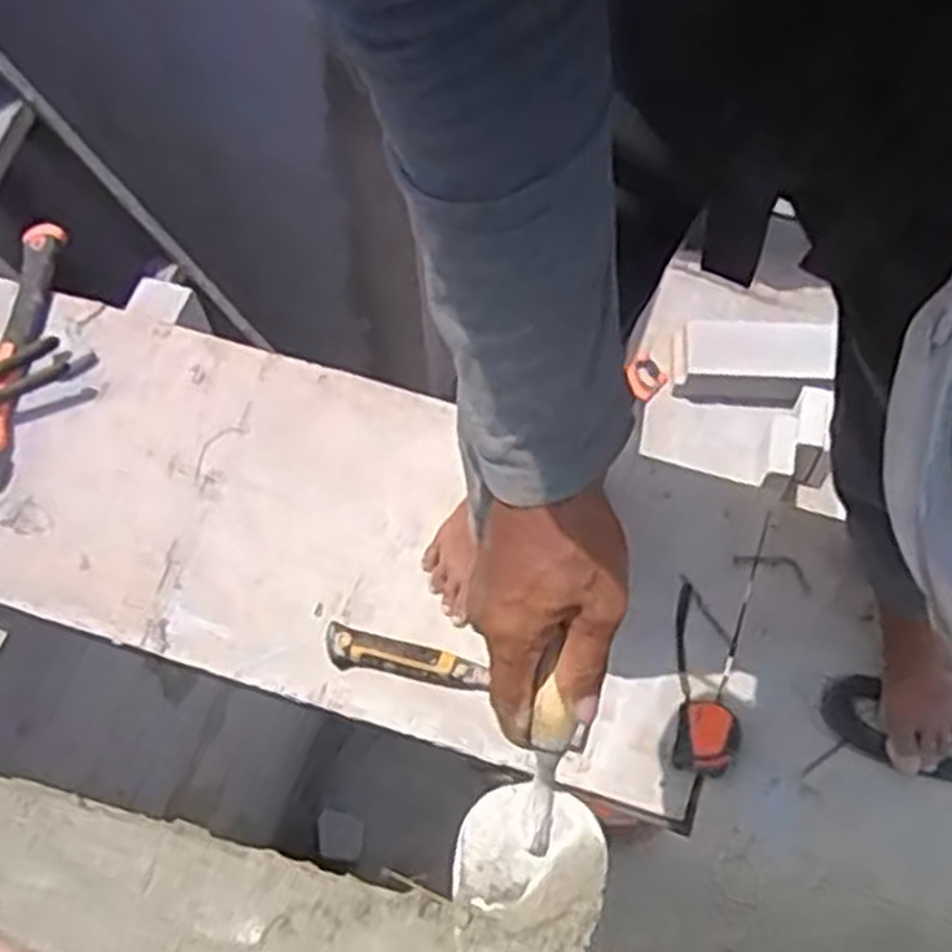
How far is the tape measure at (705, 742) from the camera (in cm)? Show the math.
Edge pixels: (705, 696), (705, 777)
Real size ≈ 7.9 cm
Size in pixels = 777 − 696 = 81 px
Focal length ≈ 1000 px
Distance = focal length × real size / size in pixels = 1000 × 7.9 / 81 = 97.5 cm
